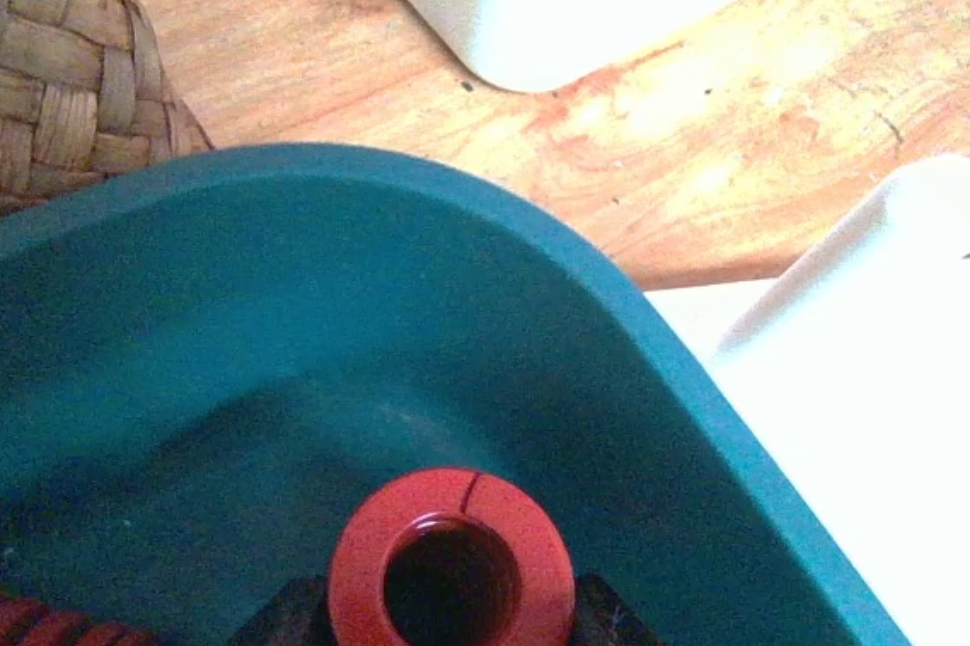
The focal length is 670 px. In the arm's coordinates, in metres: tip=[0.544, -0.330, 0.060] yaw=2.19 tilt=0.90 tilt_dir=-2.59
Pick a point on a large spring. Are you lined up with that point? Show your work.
Large spring: at (452, 503)
Spot straight below the gripper: (432, 620)
Gap right in the image ≈ 0.001 m
Gap up in the image ≈ 0.009 m
Image right, in the arm's axes = (cos(yaw), sin(yaw)) = (cos(2.19), sin(2.19)) = (-0.580, 0.814)
Image up, in the arm's axes = (-sin(yaw), cos(yaw)) = (-0.814, -0.580)
Move = gap right × image right + gap up × image up = 0.001 × (-0.580, 0.814) + 0.009 × (-0.814, -0.580) = (-0.008, -0.004) m
New position = tip + move = (0.544, -0.330) + (-0.008, -0.004) = (0.536, -0.334) m
Distance to move = √((-0.008)² + (-0.004)²) = 0.009 m
Lined up (within 0.02 m)? 0.009 < 0.02, so yes
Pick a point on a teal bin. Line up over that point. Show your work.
Teal bin: at (220, 329)
Spot straight below the gripper: (432, 620)
Gap right in the image ≈ -0.035 m
Gap up in the image ≈ 0.039 m
Image right, in the arm's axes = (cos(yaw), sin(yaw)) = (cos(2.19), sin(2.19)) = (-0.580, 0.814)
Image up, in the arm's axes = (-sin(yaw), cos(yaw)) = (-0.814, -0.580)
Move = gap right × image right + gap up × image up = -0.035 × (-0.580, 0.814) + 0.039 × (-0.814, -0.580) = (-0.011, -0.051) m
New position = tip + move = (0.544, -0.330) + (-0.011, -0.051) = (0.533, -0.381) m
Distance to move = √((-0.011)² + (-0.051)²) = 0.052 m
Lined up already (within 0.02 m)? 0.052 ≥ 0.02, so no
